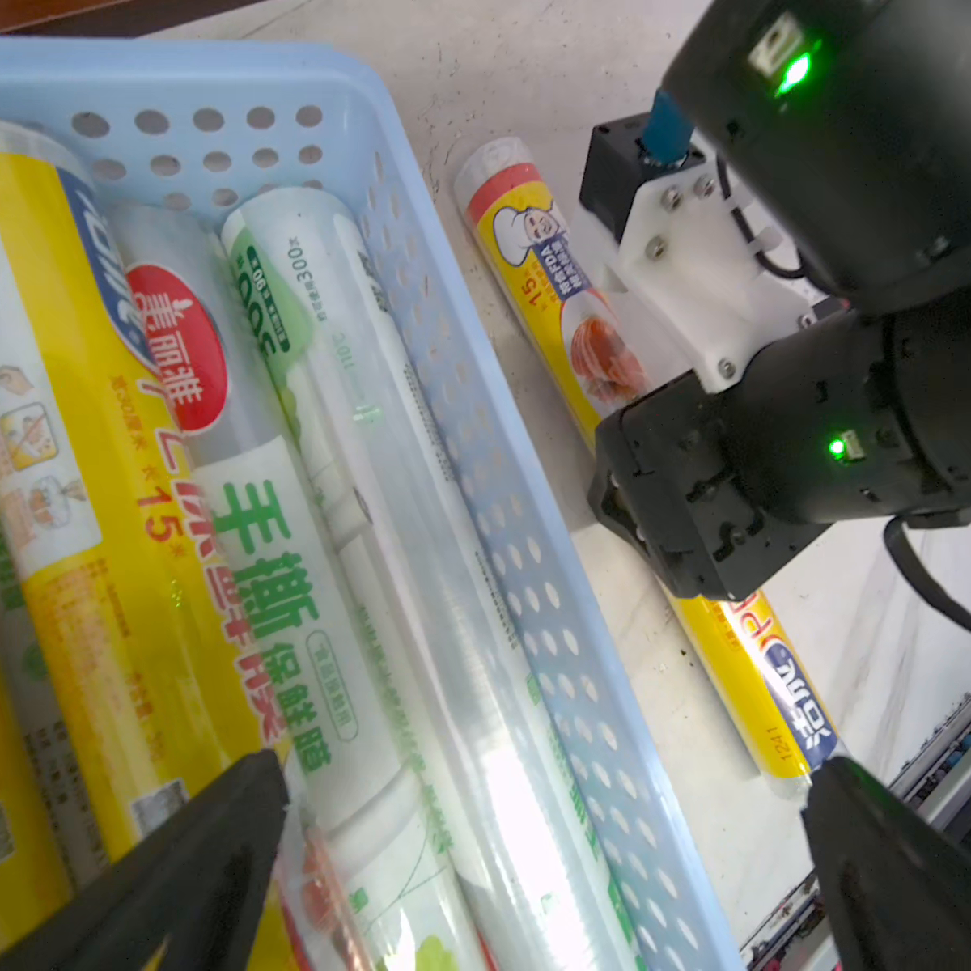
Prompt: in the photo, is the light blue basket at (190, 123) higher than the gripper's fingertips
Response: Yes.

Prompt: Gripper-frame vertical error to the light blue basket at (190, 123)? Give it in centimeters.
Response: 10.3 centimeters up.

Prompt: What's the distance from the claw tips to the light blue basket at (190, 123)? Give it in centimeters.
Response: 19.9 centimeters.

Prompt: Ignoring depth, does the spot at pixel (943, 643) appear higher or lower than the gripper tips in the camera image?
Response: Higher.

